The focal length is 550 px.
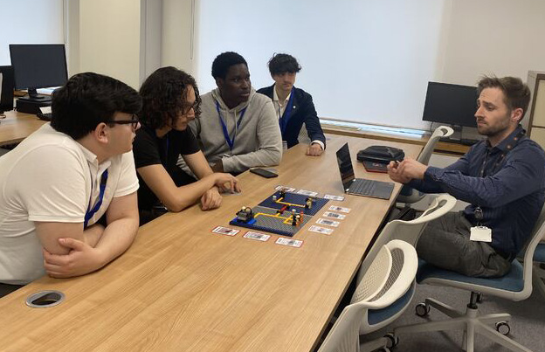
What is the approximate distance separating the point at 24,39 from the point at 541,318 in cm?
555

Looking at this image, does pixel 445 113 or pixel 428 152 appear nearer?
pixel 428 152

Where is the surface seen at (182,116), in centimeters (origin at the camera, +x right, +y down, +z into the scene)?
(-40, -26, 243)

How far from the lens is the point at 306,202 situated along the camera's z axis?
8.03 ft

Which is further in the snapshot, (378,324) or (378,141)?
(378,141)

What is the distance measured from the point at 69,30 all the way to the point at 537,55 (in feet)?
15.7

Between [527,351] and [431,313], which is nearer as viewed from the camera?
[527,351]

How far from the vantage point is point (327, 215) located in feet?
7.82

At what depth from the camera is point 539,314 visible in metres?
3.30

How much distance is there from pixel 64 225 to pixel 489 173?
202 centimetres

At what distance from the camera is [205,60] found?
5.62 metres

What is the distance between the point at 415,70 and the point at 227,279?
380 cm

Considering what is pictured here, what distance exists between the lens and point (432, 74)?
4907 millimetres

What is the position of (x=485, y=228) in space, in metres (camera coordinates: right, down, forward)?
(0.98, 0.24, 2.52)

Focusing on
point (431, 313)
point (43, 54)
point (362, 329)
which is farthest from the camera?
point (43, 54)

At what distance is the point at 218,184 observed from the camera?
2.57 metres

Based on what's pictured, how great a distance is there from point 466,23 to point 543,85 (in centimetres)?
98

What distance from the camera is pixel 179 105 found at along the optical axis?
241cm

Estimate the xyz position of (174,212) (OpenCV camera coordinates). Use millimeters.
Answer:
(-411, 153, 2280)

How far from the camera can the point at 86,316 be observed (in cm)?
140

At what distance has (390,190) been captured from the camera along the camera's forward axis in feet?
9.39

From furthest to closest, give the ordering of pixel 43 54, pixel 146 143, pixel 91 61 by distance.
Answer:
pixel 91 61
pixel 43 54
pixel 146 143

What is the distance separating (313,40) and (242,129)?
7.42 feet
